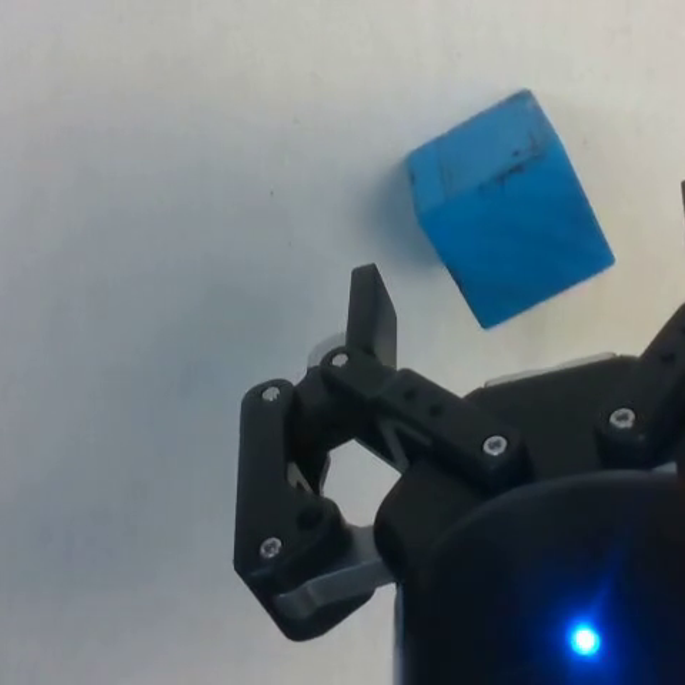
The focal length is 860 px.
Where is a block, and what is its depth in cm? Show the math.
Pixel: (510, 207)
Endpoints: (434, 246), (576, 173)
Apparent size = sqrt((576 - 434)**2 + (246 - 173)**2) = 160 px
Actual size ~ 4.6 cm
Distance from the camera = focal length * actual size / apparent size = 860 * 4.6 / 160 = 24.7 cm
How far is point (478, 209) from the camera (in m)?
0.253
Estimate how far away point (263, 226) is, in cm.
32.0
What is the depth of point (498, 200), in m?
0.251
